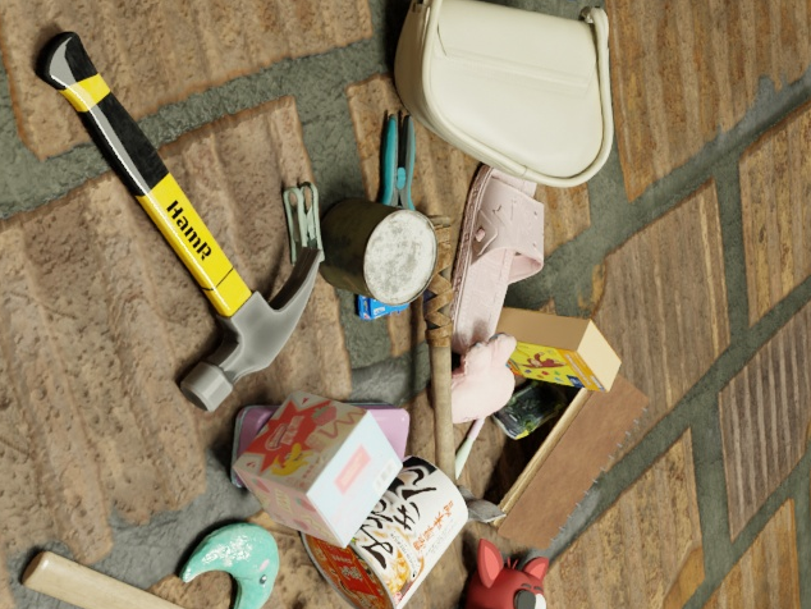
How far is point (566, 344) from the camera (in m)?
1.28
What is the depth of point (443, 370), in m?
1.16
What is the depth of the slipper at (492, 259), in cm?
126.0
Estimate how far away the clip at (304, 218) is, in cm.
105.5
